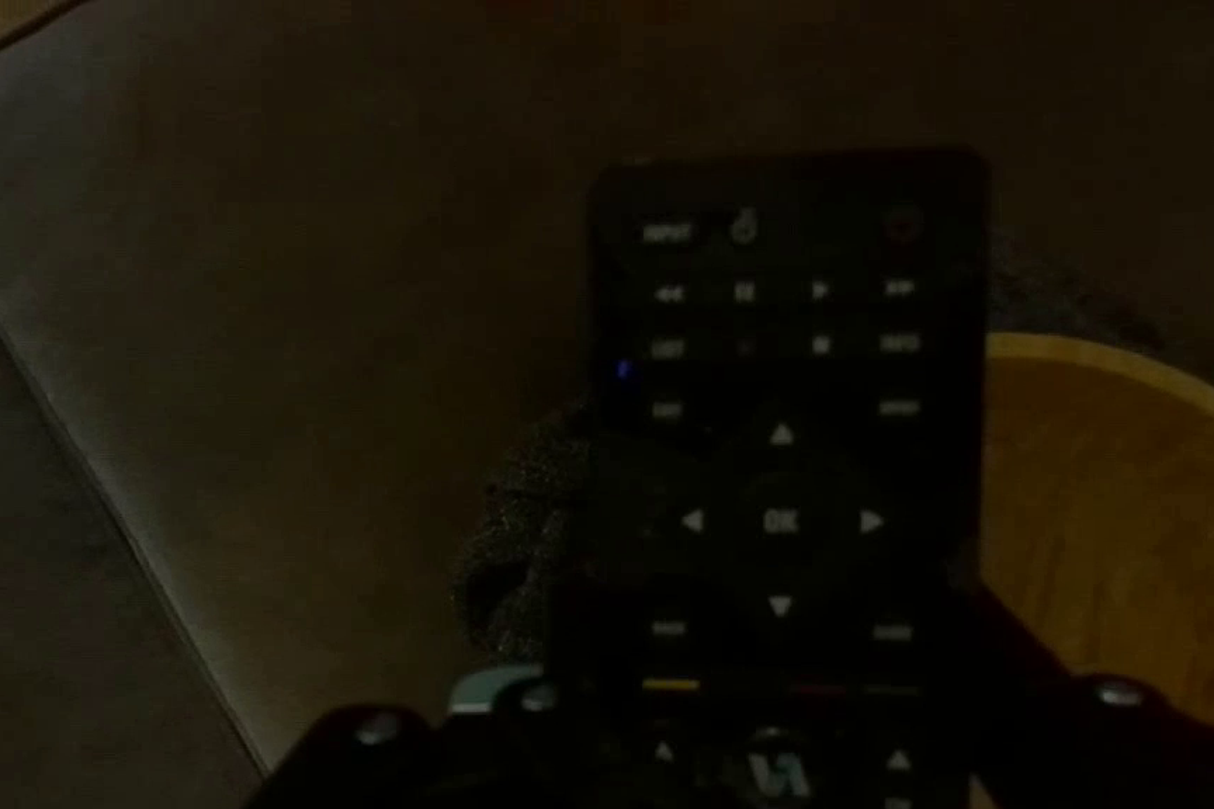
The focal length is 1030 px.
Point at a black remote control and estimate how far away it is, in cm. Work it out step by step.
Position in the image: (784, 268)
Opposite edges: (591, 492), (979, 507)
Size in pixels = sqrt((979 - 591)^2 + (507 - 492)^2) = 388 px
True size ≈ 5.7 cm
Depth = focal length * true size / size in pixels = 1030 * 5.7 / 388 = 15.1 cm
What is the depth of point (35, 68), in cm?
50.4
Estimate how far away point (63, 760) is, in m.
0.529
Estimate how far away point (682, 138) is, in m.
0.506
